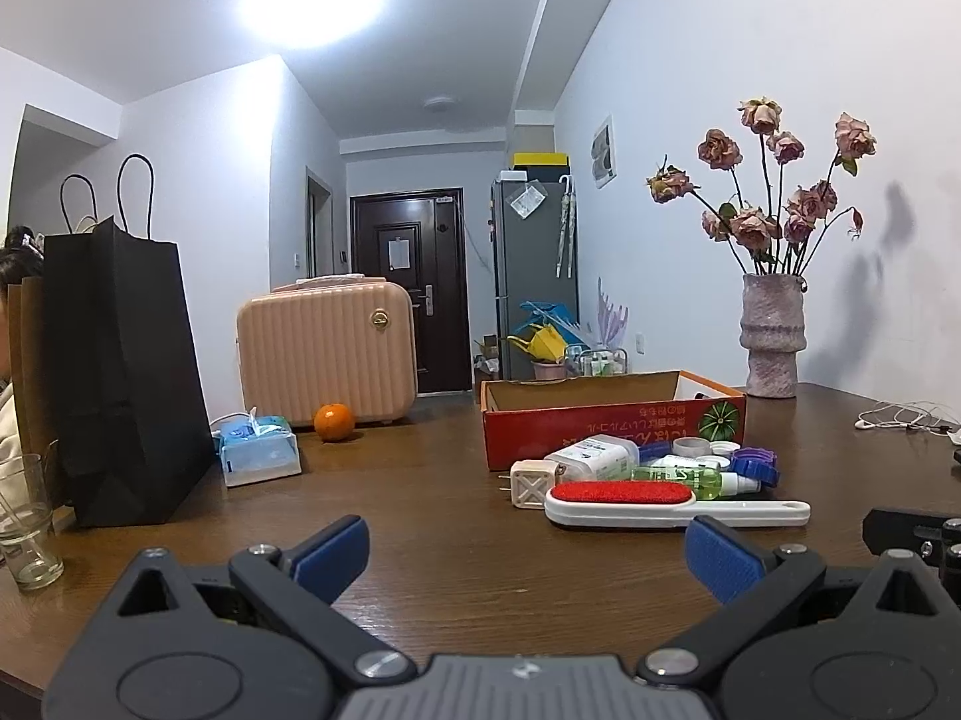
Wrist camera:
Q1. Estimate the true distance between the black paper bag near 127,379 and the red cardboard box near 611,426. Measure in cm. Roughly is fine.
A1. 54 cm.

Q2. Determine the physical width of the beige plug adapter near 532,486. Measure in cm. Roughly is fine.
A2. 4 cm.

Q3. The beige plug adapter near 532,486 from the white bottle near 595,459, distance? Measure in cm. Roughly is fine.
A3. 7 cm.

Q4. Along the viewing direction, how far away is the red cardboard box near 611,426? Measure in cm. Roughly is fine.
A4. 57 cm.

